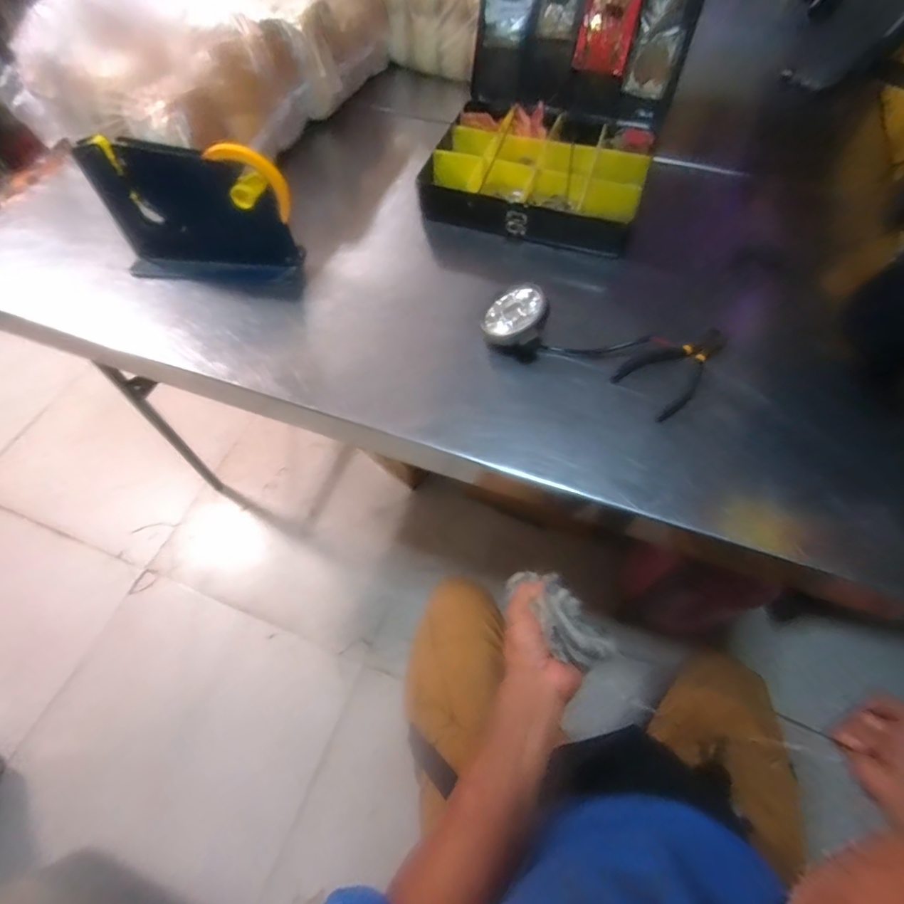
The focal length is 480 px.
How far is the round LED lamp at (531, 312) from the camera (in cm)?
55.9
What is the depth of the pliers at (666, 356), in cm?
54.4
